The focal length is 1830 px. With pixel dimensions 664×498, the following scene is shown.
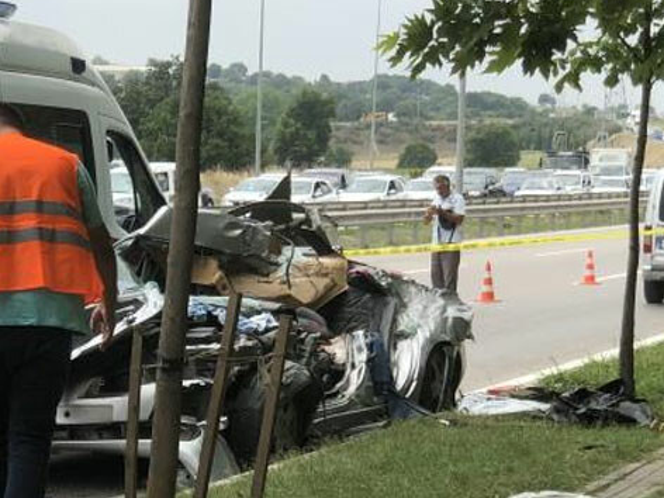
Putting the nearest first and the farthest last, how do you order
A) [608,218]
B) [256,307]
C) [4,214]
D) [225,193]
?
[4,214]
[256,307]
[225,193]
[608,218]

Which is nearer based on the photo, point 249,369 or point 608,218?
point 249,369

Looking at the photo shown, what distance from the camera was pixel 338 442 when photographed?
10463 mm

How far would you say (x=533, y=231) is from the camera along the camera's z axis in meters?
47.7

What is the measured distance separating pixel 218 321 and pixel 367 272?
1948 millimetres

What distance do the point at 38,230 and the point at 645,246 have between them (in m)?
19.6

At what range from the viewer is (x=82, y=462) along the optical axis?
10458 mm

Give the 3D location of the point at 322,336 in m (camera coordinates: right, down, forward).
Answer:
(-0.05, 0.51, 10.72)

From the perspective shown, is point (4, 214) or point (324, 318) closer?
point (4, 214)

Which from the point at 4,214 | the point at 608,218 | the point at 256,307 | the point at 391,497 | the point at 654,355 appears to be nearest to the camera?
the point at 4,214

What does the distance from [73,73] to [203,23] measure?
5.20 meters

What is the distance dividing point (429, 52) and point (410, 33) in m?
0.15

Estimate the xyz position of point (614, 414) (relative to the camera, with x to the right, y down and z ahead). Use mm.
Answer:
(1780, 1047, 11724)

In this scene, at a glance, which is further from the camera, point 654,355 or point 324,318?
point 654,355

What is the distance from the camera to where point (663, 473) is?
997cm

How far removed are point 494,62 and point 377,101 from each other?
62.1 metres

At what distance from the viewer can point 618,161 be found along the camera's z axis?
259 ft

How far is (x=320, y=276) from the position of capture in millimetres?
11038

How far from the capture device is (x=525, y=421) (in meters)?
11.5

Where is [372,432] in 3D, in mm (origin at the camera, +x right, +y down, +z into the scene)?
(237, 1090, 10893)

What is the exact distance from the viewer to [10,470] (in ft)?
20.5

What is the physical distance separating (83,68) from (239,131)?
32.3 metres

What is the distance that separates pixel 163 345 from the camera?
6358 mm
